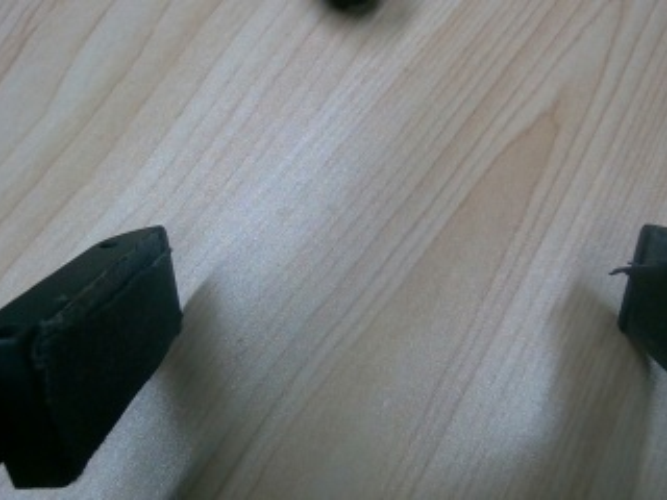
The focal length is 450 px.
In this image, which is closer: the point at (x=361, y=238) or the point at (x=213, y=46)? point at (x=361, y=238)
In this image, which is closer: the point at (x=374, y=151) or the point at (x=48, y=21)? point at (x=374, y=151)
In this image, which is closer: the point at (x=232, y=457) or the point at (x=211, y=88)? point at (x=232, y=457)
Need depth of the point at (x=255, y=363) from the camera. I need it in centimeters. 10
